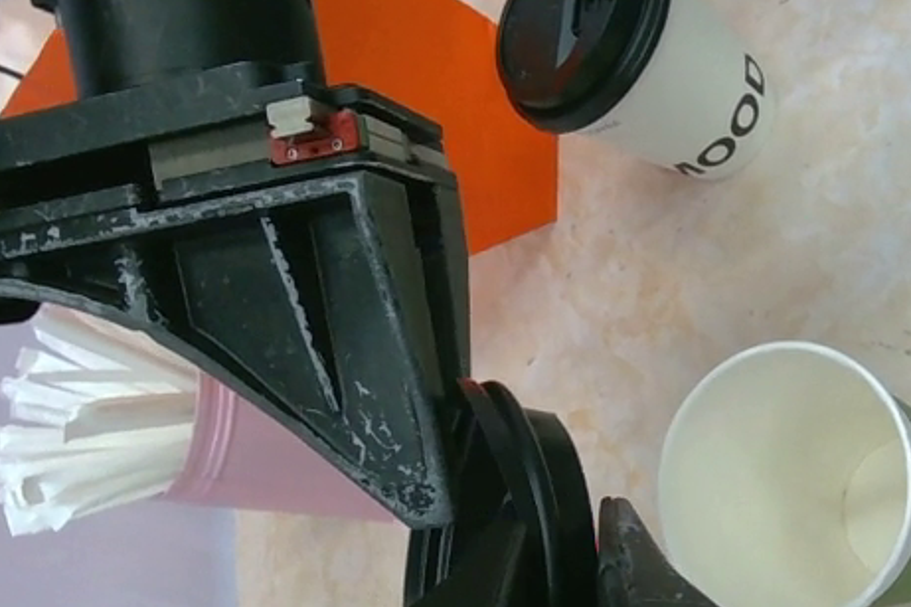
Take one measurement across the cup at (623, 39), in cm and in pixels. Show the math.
Physical size ≈ 12.6 cm
Endpoints: (506, 2), (767, 86)
Size in pixels = √((767 - 506)² + (86 - 2)²) = 274 px
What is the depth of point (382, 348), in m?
0.19
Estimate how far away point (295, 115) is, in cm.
16.6
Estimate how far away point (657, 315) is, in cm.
44.8
